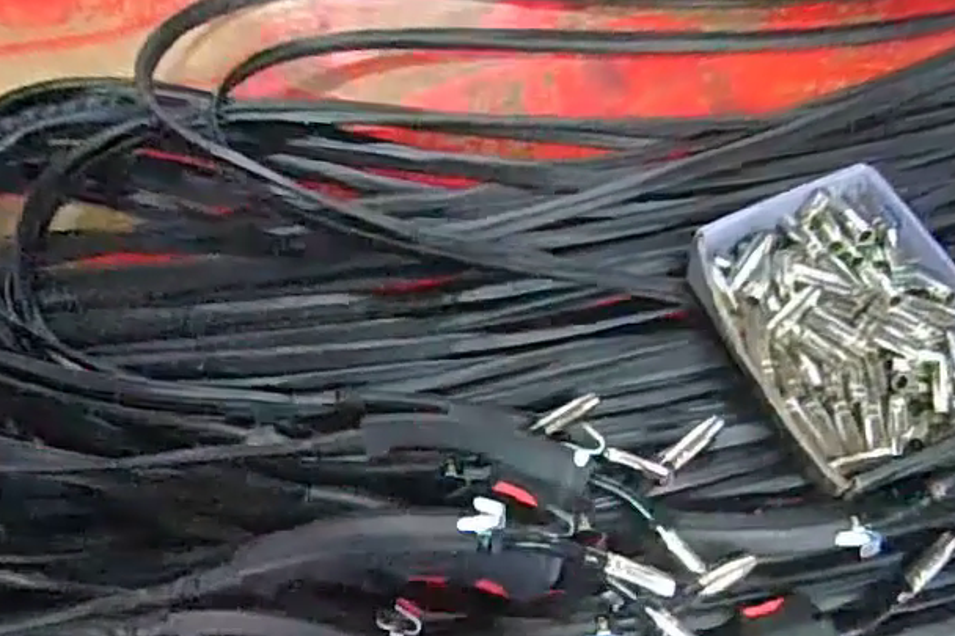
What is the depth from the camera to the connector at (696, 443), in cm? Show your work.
Edges: (664, 467), (723, 417)
Real span across the line of sight ≈ 5.8 cm
Span in pixels = √((723 - 664)² + (467 - 417)²) = 77 px
Focal length ≈ 890 px
Distance from the camera = focal length · real span / span in pixels = 890 · 5.8 / 77 = 67.0 cm
